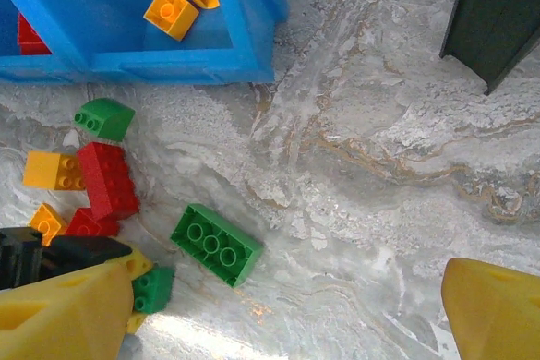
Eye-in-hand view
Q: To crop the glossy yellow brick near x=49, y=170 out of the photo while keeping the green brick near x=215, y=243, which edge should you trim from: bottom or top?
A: Top
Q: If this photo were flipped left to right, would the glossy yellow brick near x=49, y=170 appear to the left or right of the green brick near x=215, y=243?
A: Right
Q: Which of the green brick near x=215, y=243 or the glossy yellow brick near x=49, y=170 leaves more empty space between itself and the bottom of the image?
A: The glossy yellow brick
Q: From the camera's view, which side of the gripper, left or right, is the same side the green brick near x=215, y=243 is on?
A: Left
